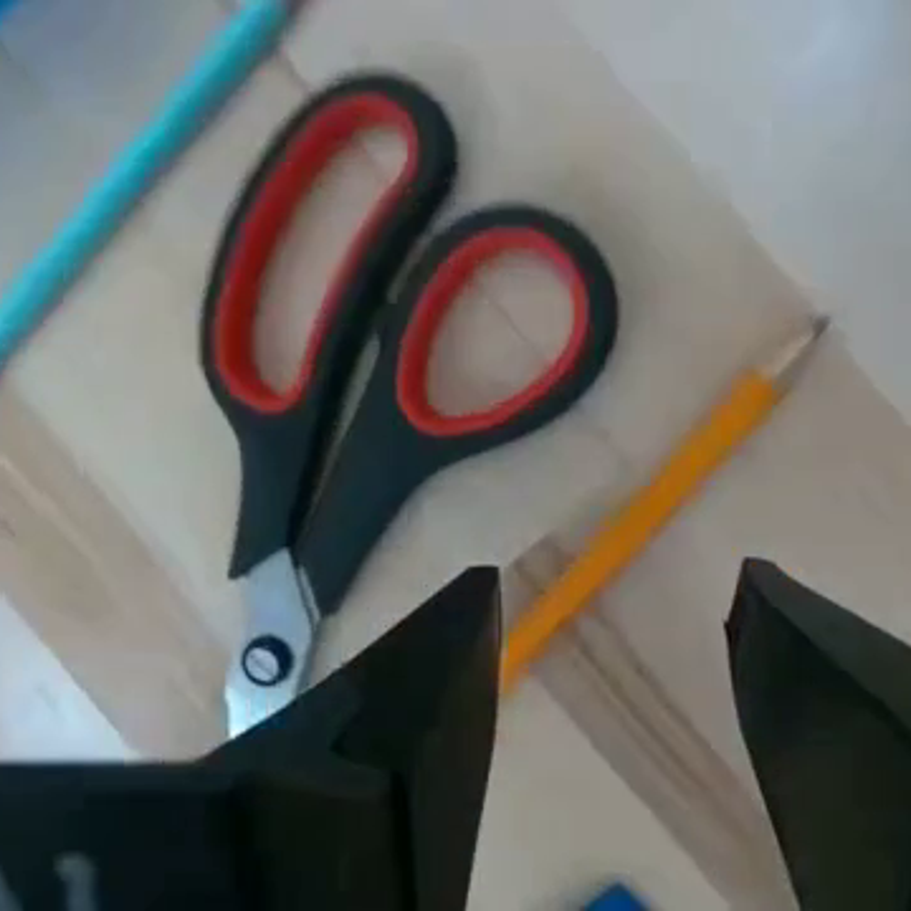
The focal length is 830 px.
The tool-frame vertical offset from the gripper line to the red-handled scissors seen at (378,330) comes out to 24 millimeters up.
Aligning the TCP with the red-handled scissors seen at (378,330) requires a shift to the left.
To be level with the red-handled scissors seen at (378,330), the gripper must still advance 59 millimeters.
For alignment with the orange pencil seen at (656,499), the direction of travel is right.
